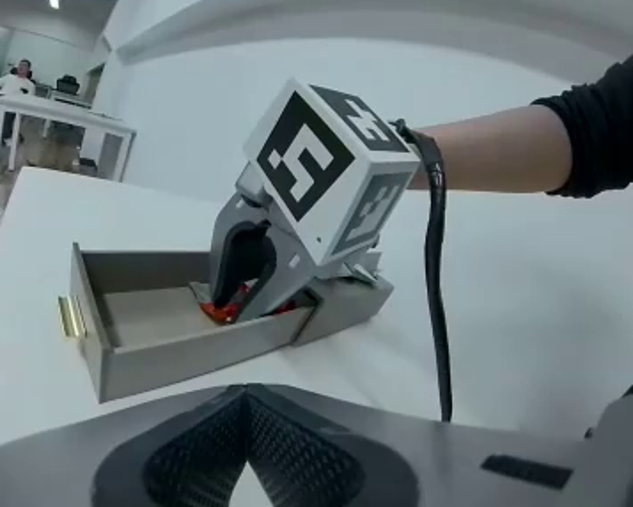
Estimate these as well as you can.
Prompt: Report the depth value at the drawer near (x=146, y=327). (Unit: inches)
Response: ~7.4in

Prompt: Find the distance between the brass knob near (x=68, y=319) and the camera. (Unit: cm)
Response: ~12.1cm

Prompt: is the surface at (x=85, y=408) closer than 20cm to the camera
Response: yes

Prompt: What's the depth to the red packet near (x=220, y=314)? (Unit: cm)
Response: ~24.2cm

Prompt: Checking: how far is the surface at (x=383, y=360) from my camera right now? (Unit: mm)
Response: ~355mm

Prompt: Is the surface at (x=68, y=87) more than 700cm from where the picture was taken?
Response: no

